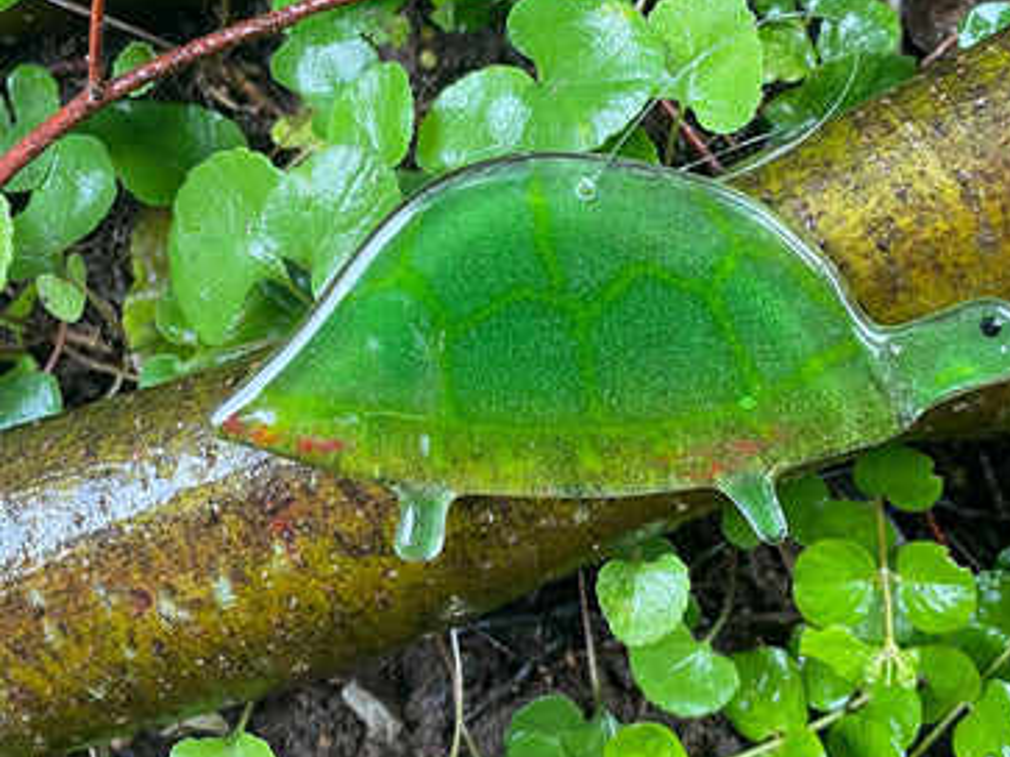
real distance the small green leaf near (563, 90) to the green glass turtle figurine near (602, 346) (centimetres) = 6.4
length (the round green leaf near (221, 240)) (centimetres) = 3.5
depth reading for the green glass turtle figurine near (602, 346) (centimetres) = 32.0
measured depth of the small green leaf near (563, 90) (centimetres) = 36.4
